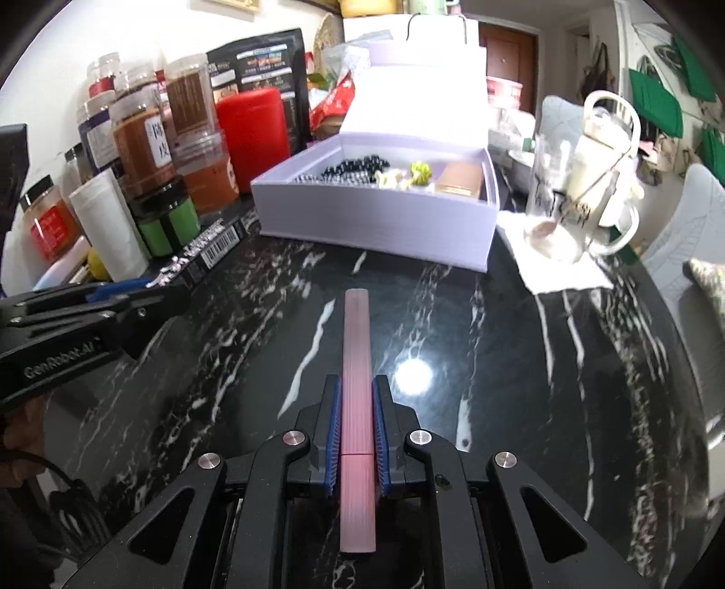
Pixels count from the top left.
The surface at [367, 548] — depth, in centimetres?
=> 6.4 cm
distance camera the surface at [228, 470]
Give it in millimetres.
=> 61 mm
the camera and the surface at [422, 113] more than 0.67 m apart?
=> no
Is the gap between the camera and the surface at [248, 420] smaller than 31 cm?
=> yes
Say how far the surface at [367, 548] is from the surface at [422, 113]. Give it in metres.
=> 0.472 m
